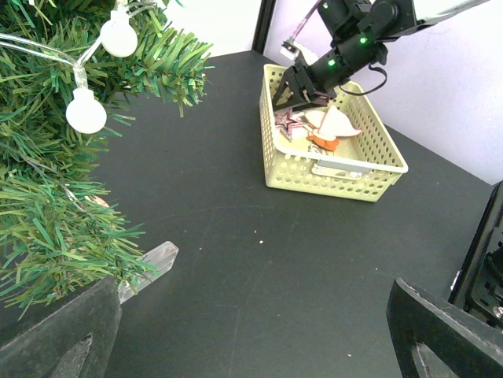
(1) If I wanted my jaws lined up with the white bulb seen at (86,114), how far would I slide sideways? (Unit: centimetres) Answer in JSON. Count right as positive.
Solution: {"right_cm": -7.3}
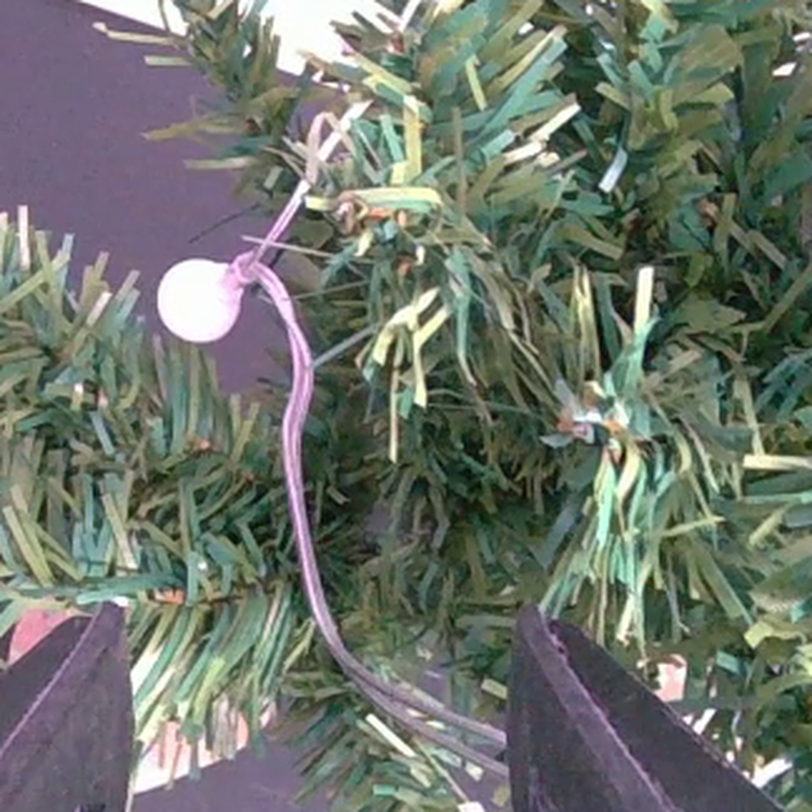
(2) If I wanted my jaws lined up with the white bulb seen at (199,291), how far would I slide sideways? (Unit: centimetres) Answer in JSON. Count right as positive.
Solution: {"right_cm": -2.4}
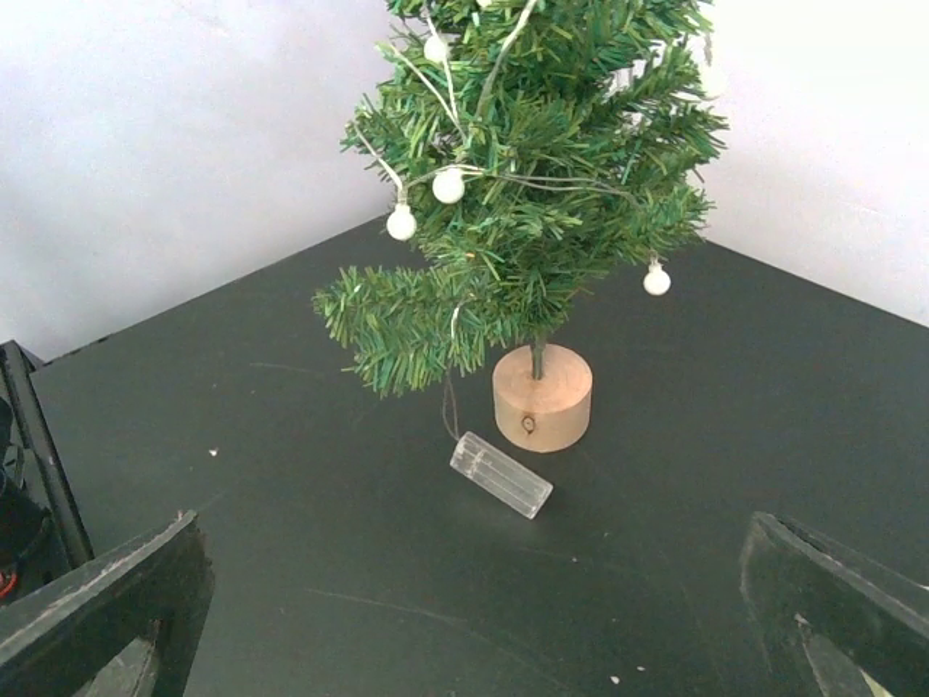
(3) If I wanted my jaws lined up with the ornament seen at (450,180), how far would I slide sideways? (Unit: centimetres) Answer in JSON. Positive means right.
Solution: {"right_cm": -1.0}
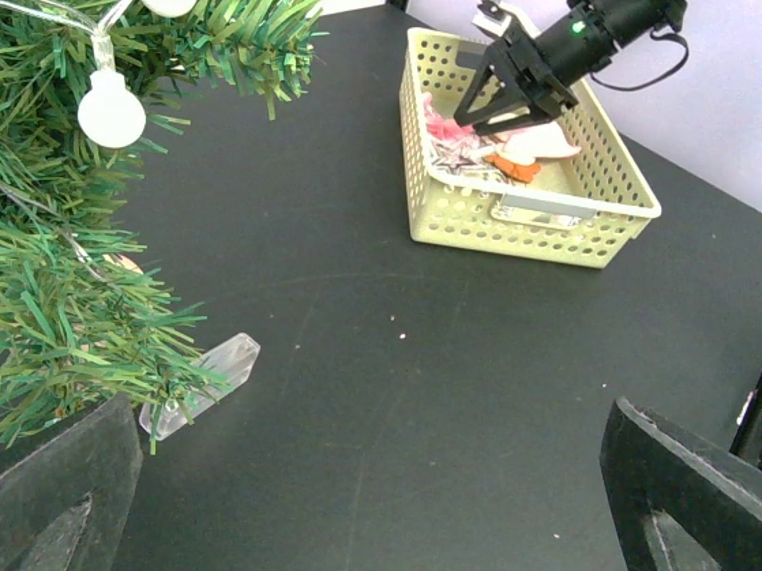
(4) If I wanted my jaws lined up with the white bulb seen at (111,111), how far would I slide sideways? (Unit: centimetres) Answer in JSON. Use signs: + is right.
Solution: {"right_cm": -6.6}
